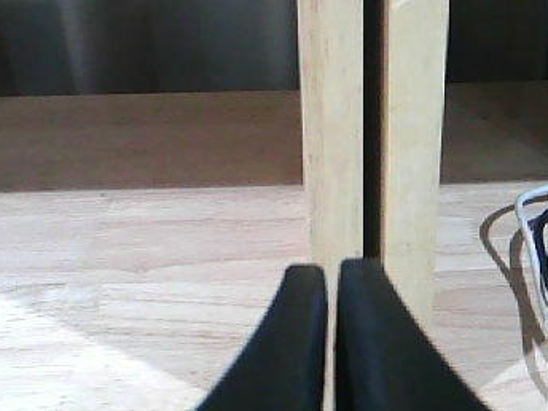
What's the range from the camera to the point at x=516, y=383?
approx. 31.9 cm
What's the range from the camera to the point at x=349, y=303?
approx. 10.2 cm
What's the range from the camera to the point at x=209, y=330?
approx. 35.2 cm
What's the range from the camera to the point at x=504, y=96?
approx. 52.7 cm
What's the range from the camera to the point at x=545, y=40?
approx. 60.0 cm
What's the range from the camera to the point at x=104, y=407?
approx. 32.2 cm
